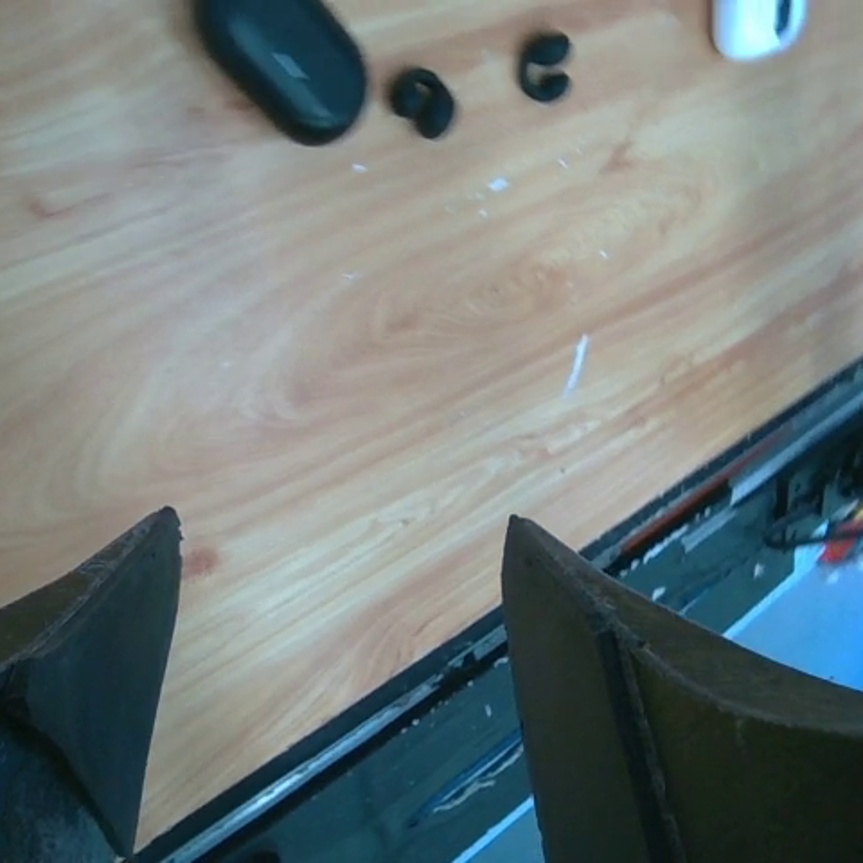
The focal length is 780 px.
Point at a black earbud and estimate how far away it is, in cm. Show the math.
Position in the image: (421, 99)
Edges: (398, 76), (449, 127)
Size in pixels = √((449 - 398)² + (127 - 76)²) = 72 px
Physical size ≈ 2.6 cm
Distance from the camera = focal length · physical size / size in pixels = 780 · 2.6 / 72 = 28.2 cm
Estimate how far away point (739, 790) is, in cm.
6.2
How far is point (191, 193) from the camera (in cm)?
25.9
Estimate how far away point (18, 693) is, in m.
0.07
